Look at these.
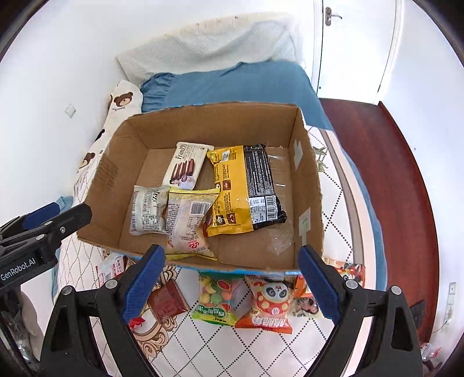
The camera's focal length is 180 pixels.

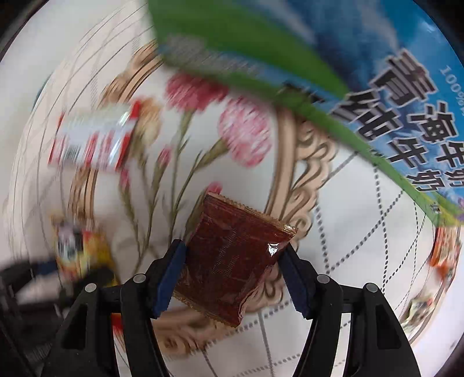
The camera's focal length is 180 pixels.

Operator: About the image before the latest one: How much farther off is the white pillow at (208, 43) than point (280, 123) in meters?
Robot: about 0.694m
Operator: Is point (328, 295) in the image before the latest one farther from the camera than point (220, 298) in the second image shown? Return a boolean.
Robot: false
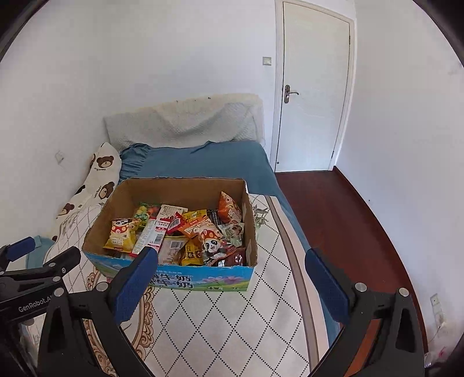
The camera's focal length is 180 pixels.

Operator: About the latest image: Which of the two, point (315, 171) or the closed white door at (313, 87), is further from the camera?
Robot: point (315, 171)
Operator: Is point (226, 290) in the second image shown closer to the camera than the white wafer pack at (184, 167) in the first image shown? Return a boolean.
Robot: true
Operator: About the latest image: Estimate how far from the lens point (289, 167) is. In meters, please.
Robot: about 2.023m
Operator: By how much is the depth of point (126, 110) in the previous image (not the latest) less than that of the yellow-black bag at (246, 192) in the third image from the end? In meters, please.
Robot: 0.137m
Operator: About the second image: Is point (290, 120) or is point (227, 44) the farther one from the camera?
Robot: point (290, 120)
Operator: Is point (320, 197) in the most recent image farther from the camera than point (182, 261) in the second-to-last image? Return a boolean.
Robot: true
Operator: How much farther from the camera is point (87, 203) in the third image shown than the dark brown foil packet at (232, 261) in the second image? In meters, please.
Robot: 0.852m
